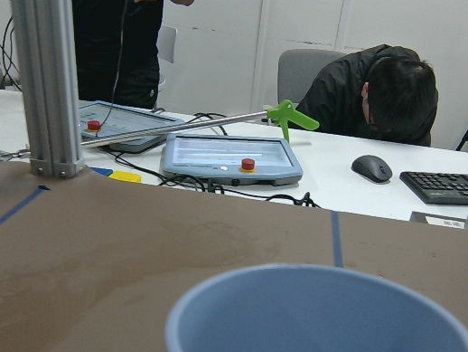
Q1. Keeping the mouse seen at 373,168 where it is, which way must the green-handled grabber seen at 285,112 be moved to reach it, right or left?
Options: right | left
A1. right

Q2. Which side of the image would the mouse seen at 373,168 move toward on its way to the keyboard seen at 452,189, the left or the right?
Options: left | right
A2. right

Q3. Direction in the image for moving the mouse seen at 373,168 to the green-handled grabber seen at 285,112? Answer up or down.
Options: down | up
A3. up

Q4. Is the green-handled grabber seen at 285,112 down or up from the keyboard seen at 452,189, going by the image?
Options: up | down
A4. up

